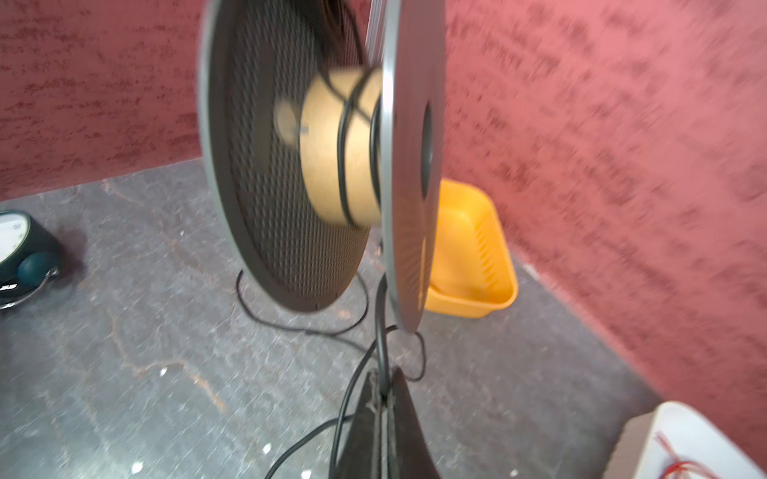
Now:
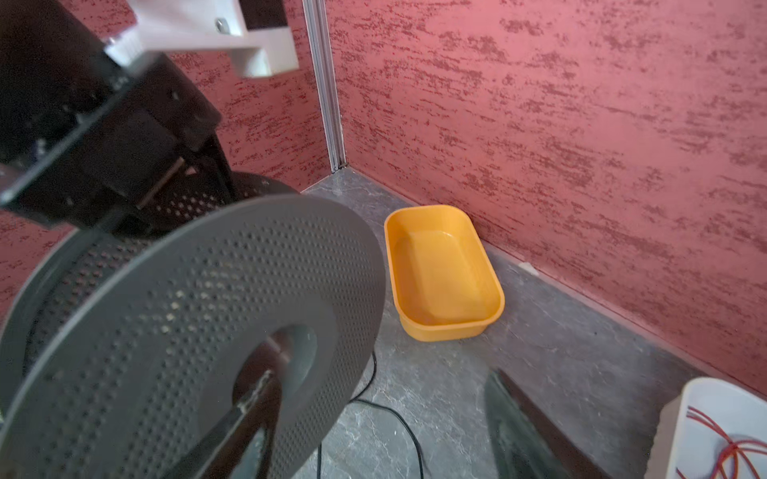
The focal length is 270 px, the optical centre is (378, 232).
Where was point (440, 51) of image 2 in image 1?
[522, 24]
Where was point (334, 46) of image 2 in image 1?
out of view
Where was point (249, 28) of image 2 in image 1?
moved
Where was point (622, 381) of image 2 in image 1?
[597, 390]
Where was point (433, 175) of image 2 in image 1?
[465, 155]
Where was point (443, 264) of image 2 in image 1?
[455, 244]
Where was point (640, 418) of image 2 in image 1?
[606, 425]
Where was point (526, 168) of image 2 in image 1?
[567, 173]
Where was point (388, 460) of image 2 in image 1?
hidden
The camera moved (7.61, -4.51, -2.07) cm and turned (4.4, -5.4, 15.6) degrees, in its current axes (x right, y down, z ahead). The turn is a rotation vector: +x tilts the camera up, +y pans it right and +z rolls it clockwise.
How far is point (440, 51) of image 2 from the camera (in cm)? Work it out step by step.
Same point in image 1: (522, 24)
Lens distortion: small, but non-square pixels can throw off triangulation
Estimated depth ~ 44.2 cm
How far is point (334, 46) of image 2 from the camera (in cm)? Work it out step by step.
Same point in image 1: out of view, so can't triangulate
Estimated depth ~ 60.9 cm
